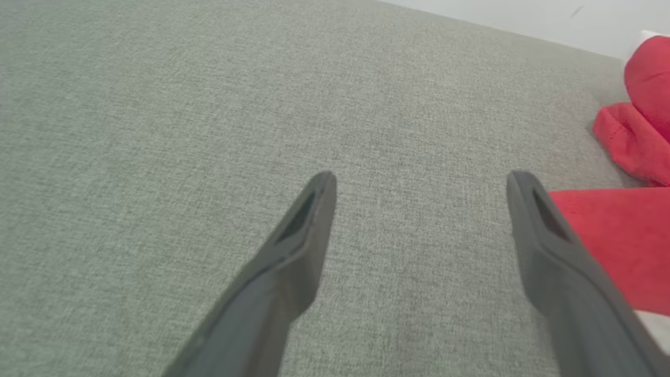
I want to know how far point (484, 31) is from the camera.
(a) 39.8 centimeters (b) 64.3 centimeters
a

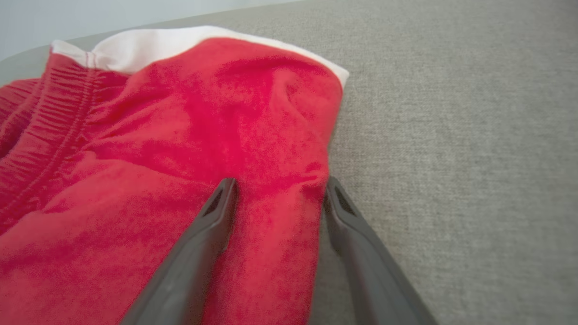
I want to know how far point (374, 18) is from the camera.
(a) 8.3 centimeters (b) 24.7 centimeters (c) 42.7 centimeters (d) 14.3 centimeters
d

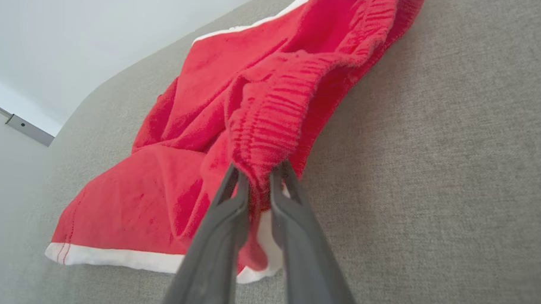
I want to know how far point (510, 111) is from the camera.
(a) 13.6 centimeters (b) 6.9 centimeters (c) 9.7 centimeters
a

